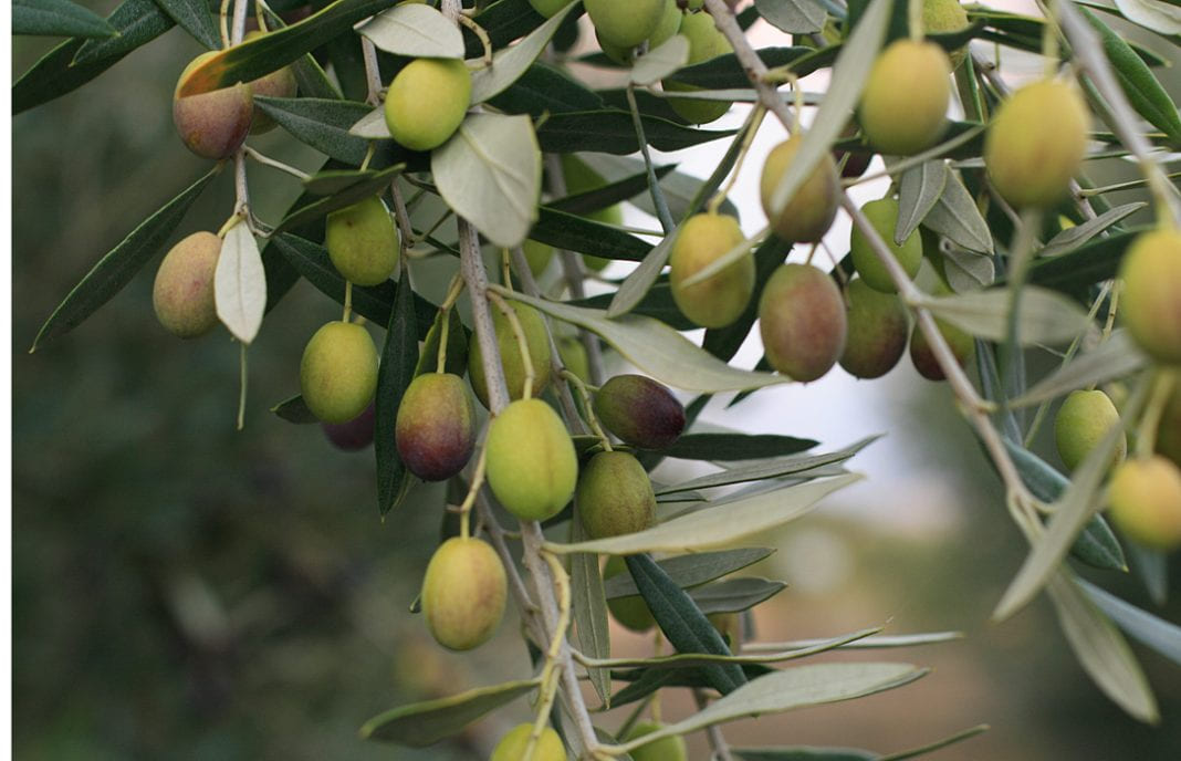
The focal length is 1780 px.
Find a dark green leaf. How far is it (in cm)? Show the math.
Location: (393, 393)
Edge pixels: (383, 513), (404, 270)
Span in pixels = √((404 - 383)² + (513 - 270)²) = 244 px
Actual span ≈ 5.1 cm
Distance from the camera = focal length · actual span / span in pixels = 1780 · 5.1 / 244 = 37.2 cm
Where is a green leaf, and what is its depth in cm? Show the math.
Location: (721, 521)
Edge pixels: (553, 550), (860, 477)
Span in pixels = √((860 - 553)² + (550 - 477)²) = 316 px
Actual span ≈ 5.3 cm
Distance from the camera = focal length · actual span / span in pixels = 1780 · 5.3 / 316 = 29.9 cm
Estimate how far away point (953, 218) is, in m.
0.362
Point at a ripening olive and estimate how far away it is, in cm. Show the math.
Location: (1037, 143)
Edge pixels: (1013, 205), (1061, 82)
Span in pixels = √((1061 - 1013)² + (205 - 82)²) = 132 px
Actual span ≈ 1.9 cm
Distance from the camera = focal length · actual span / span in pixels = 1780 · 1.9 / 132 = 25.6 cm
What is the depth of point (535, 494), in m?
0.310
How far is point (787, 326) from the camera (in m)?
0.293
